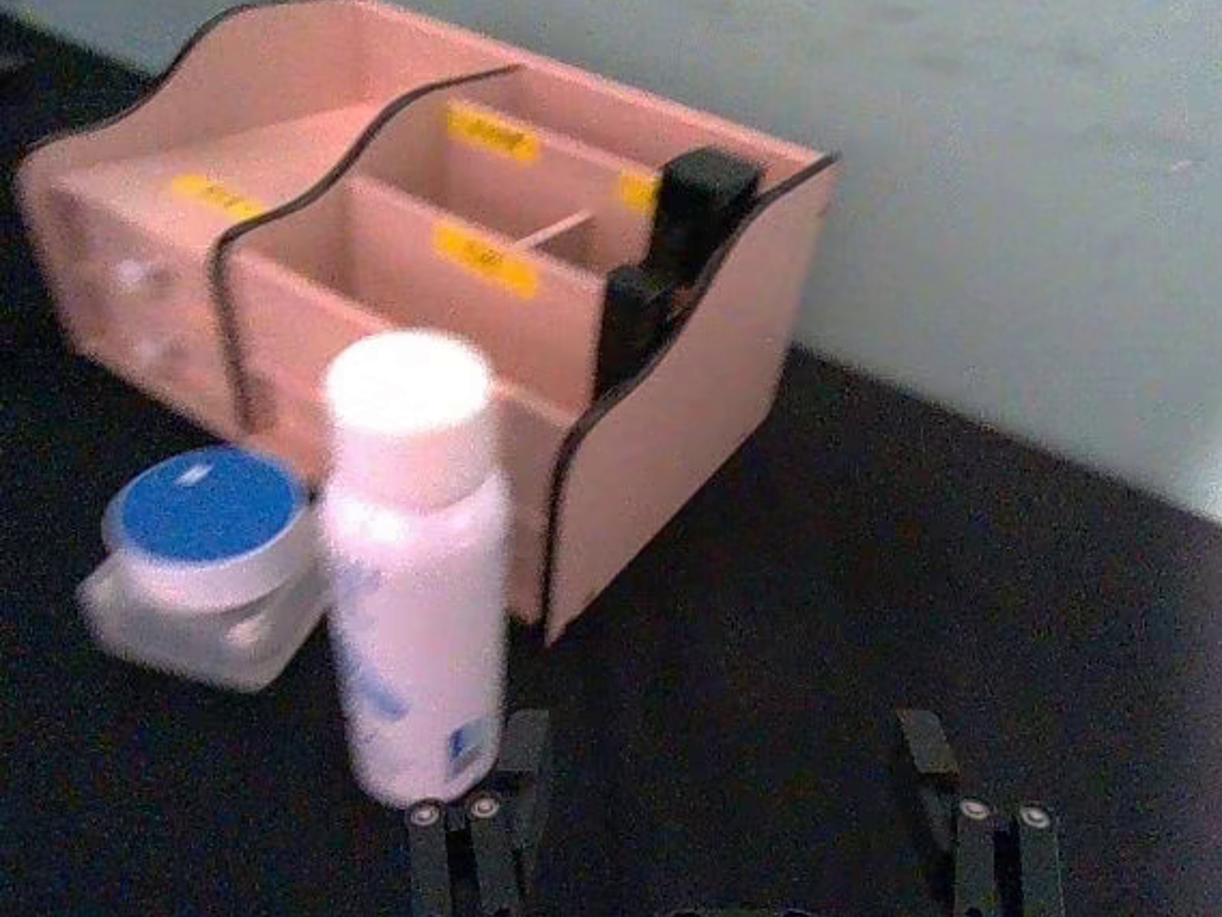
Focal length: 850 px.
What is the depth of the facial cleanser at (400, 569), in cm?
19.5
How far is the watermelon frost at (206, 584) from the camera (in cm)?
27.1
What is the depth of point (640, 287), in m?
0.273
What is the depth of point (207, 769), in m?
0.254
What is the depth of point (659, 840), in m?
0.263
